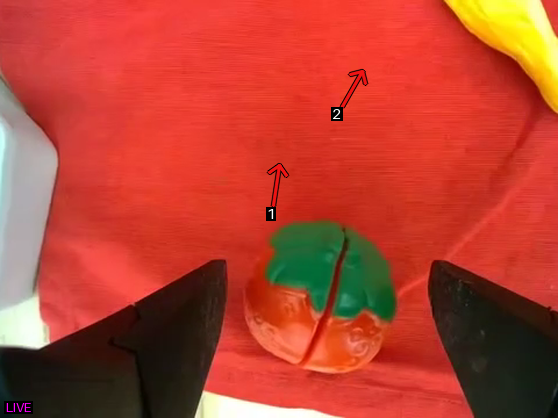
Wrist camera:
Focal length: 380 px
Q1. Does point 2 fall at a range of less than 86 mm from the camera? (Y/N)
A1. N

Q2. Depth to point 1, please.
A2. 122 mm

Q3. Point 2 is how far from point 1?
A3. 38 mm

